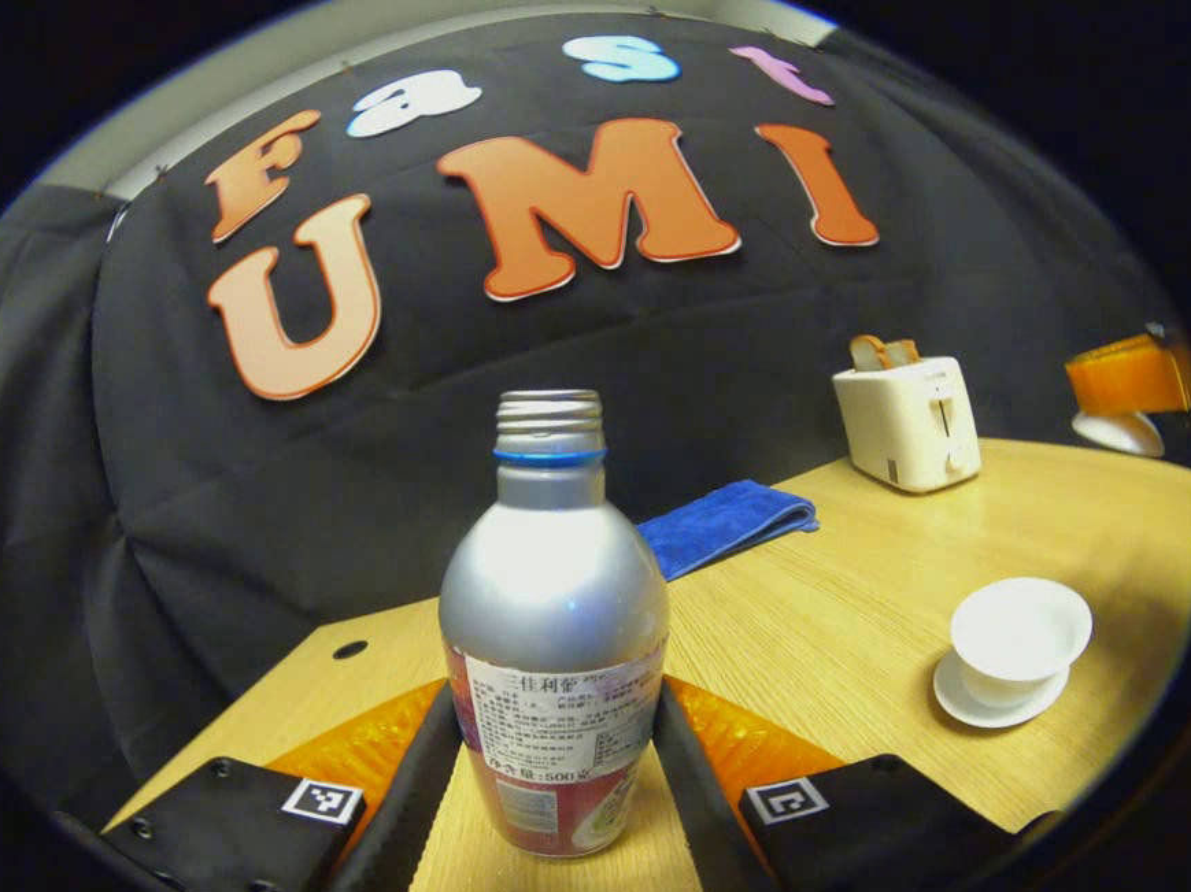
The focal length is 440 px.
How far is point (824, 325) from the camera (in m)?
0.514
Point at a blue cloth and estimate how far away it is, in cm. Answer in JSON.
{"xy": [749, 511], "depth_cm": 46.3}
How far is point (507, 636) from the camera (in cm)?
9.1
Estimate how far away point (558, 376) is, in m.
0.524
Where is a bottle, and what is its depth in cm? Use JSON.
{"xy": [554, 587], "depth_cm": 9.1}
